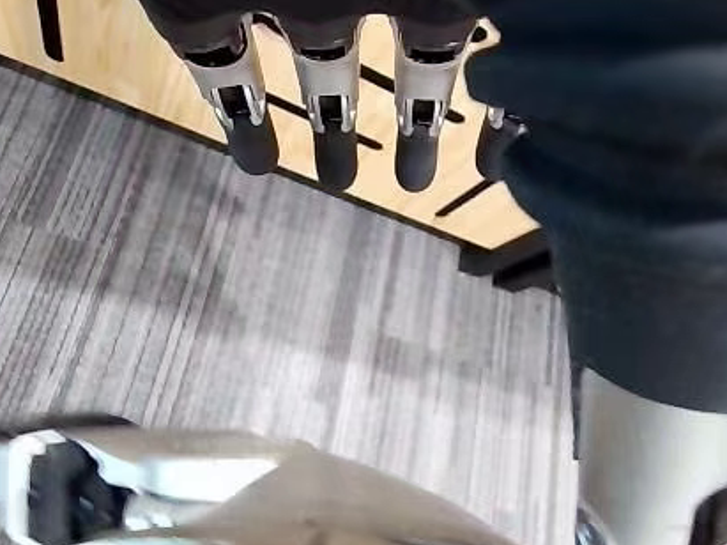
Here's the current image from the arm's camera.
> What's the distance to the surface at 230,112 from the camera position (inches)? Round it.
7 inches.
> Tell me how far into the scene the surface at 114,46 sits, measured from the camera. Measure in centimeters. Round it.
54 centimeters.
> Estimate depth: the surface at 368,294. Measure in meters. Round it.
0.80 meters.
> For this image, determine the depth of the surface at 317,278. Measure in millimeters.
774 millimeters.
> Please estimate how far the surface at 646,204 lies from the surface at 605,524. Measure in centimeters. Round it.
6 centimeters.
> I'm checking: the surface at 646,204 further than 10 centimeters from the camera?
No.
